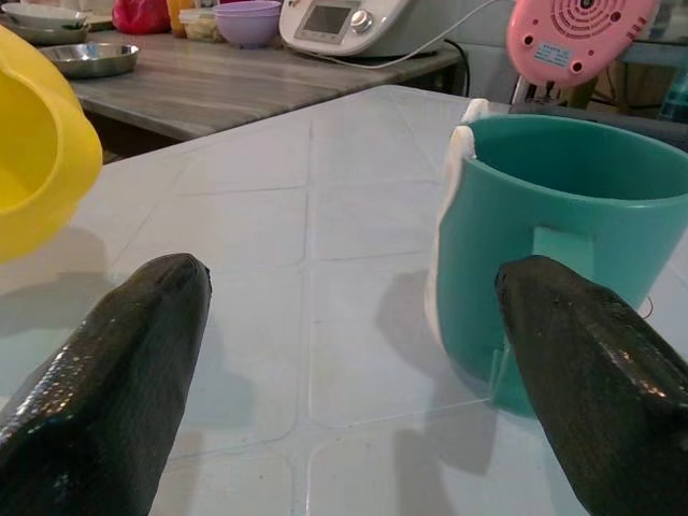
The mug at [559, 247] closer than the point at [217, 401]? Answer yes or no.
yes
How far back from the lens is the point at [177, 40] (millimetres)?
Looks like 1011 millimetres.
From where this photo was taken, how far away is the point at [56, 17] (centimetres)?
I'd estimate 90.4 centimetres.
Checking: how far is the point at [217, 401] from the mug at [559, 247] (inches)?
About 5.2 inches, straight-line.
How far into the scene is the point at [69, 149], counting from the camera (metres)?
0.154 metres, roughly.
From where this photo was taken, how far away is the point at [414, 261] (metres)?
Somewhere near 0.249 metres.
